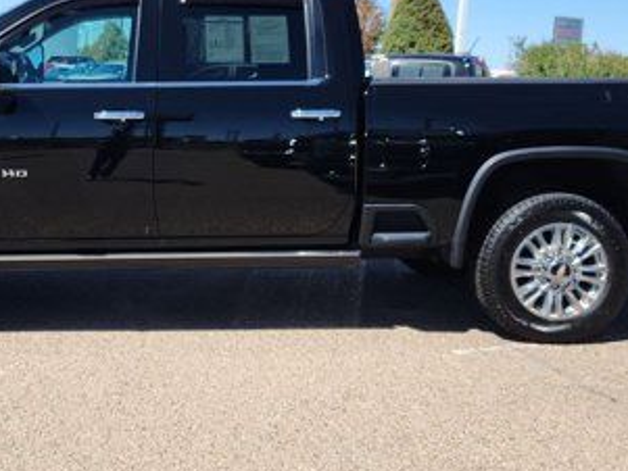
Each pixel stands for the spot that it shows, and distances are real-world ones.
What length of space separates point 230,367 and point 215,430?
0.79 metres

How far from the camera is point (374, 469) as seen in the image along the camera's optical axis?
11.9 ft

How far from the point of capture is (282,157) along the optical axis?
489 centimetres

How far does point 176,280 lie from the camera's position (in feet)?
21.4

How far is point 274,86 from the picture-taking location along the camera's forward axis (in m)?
4.90

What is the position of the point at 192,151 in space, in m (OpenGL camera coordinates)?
(-0.65, 0.45, -4.79)

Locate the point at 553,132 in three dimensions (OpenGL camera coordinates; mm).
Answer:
(1321, 584, -5231)

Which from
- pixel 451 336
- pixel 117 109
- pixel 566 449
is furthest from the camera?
pixel 451 336

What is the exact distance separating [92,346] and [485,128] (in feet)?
8.10

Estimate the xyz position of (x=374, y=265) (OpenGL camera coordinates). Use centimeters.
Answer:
(47, -23, -745)

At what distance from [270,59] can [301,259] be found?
3.70ft

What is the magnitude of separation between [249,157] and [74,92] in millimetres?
999

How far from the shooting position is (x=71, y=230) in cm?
478

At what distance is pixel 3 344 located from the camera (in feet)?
15.9

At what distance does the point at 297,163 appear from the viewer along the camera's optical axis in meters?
4.93

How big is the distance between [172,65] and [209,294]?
6.12 feet

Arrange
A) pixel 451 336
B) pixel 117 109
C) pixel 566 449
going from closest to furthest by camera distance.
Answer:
1. pixel 566 449
2. pixel 117 109
3. pixel 451 336

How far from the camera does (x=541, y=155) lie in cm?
521

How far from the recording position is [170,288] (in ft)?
20.5

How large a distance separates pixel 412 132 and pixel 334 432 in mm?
1828

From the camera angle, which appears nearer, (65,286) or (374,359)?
(374,359)

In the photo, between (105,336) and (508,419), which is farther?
(105,336)

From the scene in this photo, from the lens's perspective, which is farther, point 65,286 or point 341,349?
point 65,286
